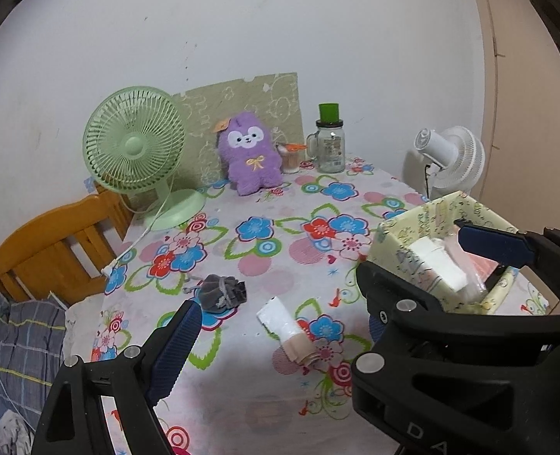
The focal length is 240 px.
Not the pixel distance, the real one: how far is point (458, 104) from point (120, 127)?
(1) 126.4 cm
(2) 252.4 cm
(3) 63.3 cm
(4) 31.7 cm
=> (1)
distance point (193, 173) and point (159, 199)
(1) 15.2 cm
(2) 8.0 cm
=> (1)
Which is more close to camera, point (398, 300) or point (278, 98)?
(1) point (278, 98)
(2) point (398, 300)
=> (2)
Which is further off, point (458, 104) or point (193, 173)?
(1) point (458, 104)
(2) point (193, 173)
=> (1)
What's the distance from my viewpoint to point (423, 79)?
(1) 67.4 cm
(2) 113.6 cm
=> (1)
